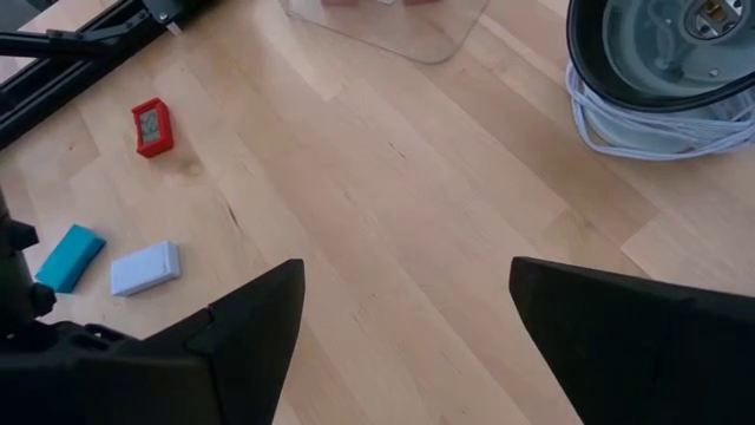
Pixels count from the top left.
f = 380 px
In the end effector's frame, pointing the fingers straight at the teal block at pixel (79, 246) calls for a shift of 31.1 cm to the left and 11.1 cm down.
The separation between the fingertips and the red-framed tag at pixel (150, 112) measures 43.9 cm.
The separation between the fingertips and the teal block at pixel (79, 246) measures 41.4 cm.
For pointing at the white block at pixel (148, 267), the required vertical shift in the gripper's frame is down.
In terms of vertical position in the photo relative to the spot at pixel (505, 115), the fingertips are further down.
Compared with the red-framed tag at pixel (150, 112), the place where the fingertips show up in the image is lower.
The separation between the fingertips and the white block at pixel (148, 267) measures 34.0 cm.
